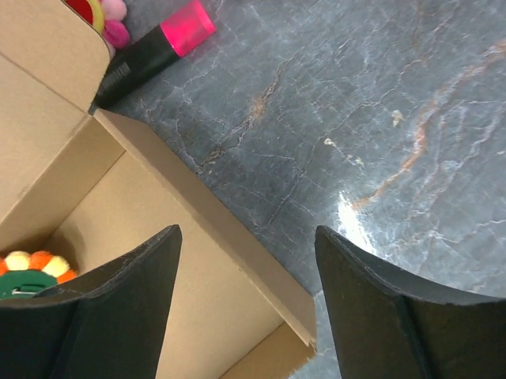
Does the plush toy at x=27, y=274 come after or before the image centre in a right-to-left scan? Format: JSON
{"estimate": "after"}
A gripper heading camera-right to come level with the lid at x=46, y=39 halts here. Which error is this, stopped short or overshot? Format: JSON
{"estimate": "overshot"}
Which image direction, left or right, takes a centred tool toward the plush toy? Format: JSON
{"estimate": "left"}
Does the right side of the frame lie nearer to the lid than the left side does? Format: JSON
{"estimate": "no"}
